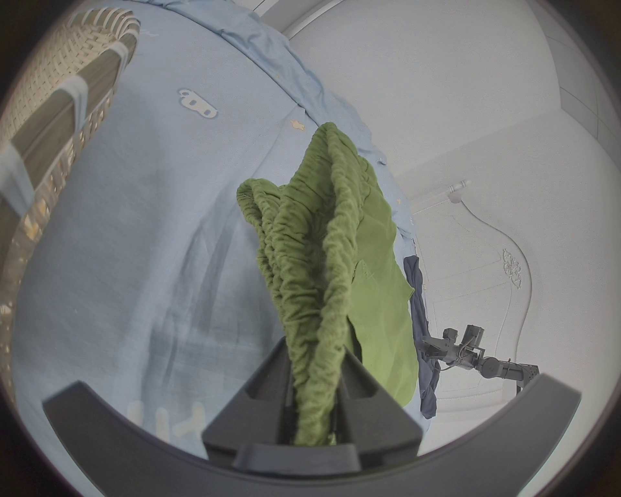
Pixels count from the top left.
What depth does the camera see pixel x=261, y=111 at? [millimetres]
approx. 194 millimetres
Compute the depth of pixel x=213, y=363 in camera coordinates. [millimetres]
approx. 76 millimetres
Find the depth of pixel x=262, y=292. [millimetres]
approx. 119 millimetres
